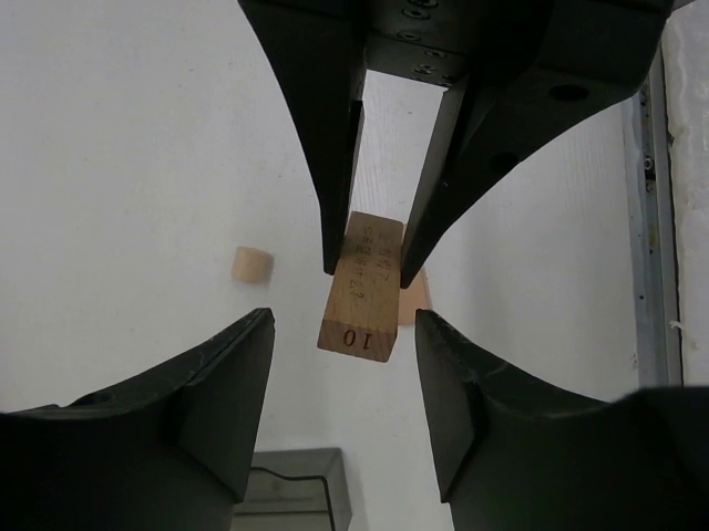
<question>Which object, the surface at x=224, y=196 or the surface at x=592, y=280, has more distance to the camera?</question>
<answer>the surface at x=224, y=196</answer>
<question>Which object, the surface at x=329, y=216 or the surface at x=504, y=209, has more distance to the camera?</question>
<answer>the surface at x=504, y=209</answer>
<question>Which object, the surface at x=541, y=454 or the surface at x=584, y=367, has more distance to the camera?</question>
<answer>the surface at x=584, y=367</answer>
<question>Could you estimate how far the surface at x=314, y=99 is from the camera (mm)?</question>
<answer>105mm</answer>
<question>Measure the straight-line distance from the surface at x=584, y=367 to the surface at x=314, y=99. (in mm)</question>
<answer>361mm</answer>
